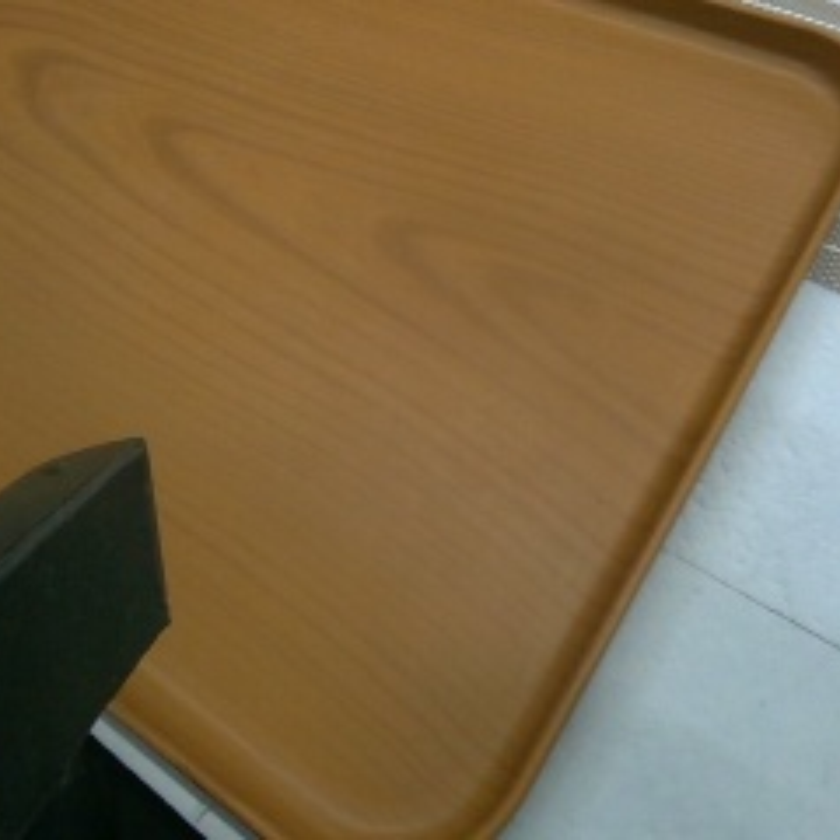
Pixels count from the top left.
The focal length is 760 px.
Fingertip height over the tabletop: 7.4 cm
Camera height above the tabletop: 17.8 cm
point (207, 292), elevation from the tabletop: 0.0 cm
